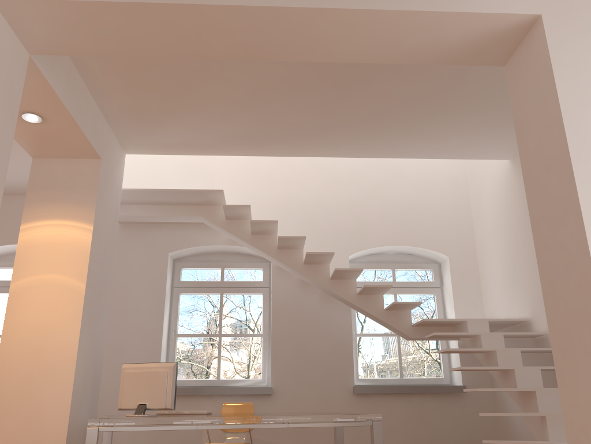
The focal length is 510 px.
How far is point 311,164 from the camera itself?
6.98m

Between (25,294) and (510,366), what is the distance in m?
4.25

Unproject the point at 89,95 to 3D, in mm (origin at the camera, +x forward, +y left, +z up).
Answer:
(4419, 1781, 1089)

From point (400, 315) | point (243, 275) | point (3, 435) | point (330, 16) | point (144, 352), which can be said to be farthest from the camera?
point (243, 275)

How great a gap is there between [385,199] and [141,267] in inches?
130

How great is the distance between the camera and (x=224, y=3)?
2.92 metres

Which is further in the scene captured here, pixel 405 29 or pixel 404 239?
pixel 404 239

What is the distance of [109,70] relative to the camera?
13.6 feet

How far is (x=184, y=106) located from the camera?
4664 millimetres

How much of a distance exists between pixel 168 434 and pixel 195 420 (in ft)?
7.50

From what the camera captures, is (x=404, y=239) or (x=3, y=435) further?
(x=404, y=239)

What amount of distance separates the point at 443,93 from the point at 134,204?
360cm

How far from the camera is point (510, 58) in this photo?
340cm

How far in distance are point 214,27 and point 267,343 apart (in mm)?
4355

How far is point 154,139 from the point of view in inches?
207

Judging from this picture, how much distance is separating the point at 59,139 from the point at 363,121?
9.03 feet

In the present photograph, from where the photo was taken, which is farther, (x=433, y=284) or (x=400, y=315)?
(x=433, y=284)

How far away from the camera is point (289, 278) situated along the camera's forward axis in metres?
6.44

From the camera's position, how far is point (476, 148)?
5505 millimetres

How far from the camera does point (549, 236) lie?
2901mm

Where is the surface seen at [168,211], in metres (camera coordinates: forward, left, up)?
(5.95, 1.48, 0.12)

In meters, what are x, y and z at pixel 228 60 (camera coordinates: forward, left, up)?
(4.03, 0.53, 1.27)

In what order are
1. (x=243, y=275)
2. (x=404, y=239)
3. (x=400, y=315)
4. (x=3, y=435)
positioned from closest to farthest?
(x=3, y=435) < (x=400, y=315) < (x=404, y=239) < (x=243, y=275)
